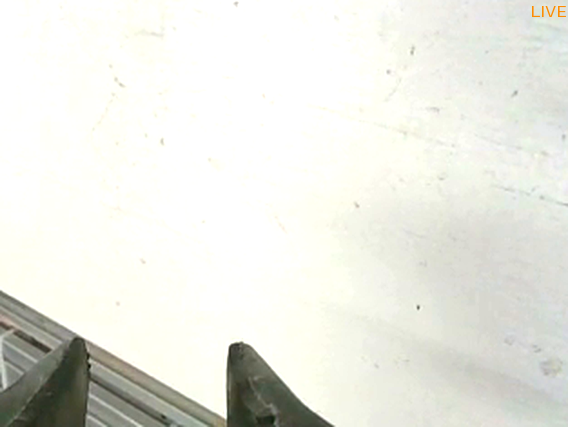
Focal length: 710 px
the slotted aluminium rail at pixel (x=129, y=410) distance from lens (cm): 40
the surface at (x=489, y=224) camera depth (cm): 24
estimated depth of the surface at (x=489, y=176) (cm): 24
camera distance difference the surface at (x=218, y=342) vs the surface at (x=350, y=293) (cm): 5
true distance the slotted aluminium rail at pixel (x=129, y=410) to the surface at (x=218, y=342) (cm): 10
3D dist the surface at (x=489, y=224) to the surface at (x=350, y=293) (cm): 6
